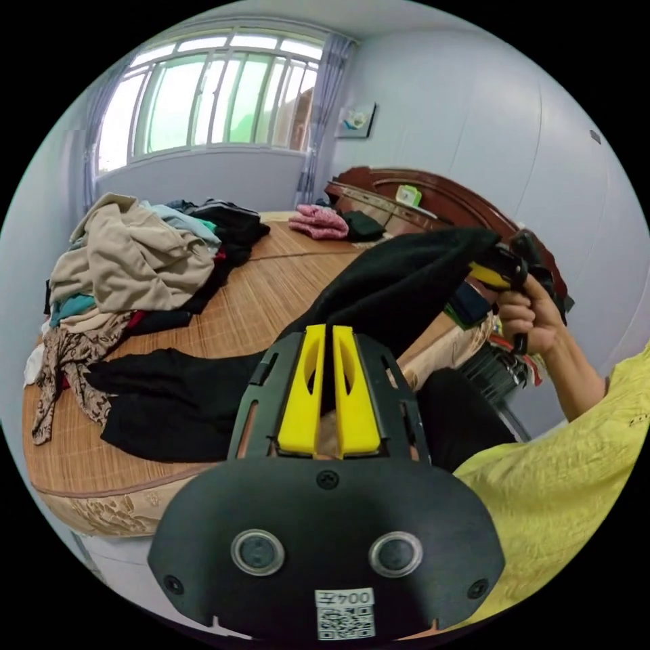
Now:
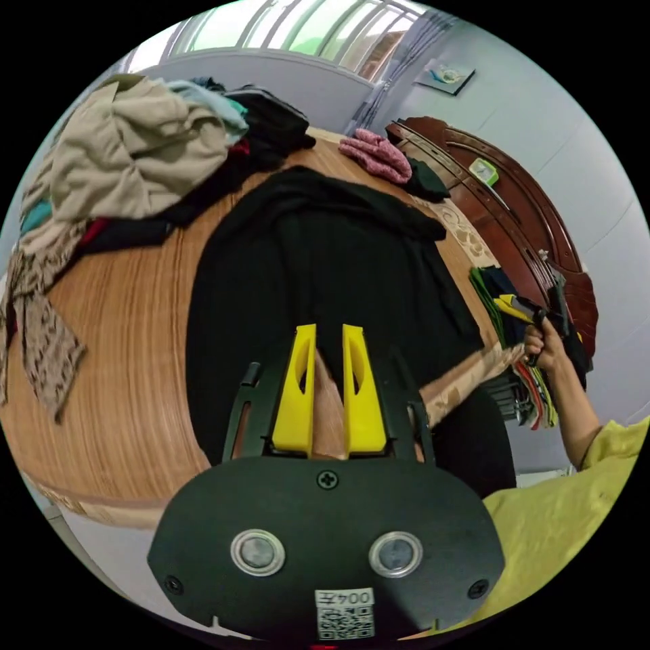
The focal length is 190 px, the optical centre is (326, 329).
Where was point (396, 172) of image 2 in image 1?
[336, 231]
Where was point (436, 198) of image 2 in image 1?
[375, 237]
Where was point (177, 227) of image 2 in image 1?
[194, 314]
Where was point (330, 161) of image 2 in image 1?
[284, 241]
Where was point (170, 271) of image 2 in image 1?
[198, 339]
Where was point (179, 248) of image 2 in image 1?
[199, 325]
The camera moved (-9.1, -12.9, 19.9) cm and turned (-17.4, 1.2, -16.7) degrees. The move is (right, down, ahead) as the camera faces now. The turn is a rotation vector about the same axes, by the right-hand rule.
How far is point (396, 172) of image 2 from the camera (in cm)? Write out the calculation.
Same point in image 1: (336, 231)
Lens distortion: too large to triangulate
Depth by eye ≈ 80.1 cm
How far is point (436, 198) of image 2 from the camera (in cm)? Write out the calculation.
Same point in image 1: (375, 237)
Lens distortion: too large to triangulate
Depth by eye ≈ 92.4 cm
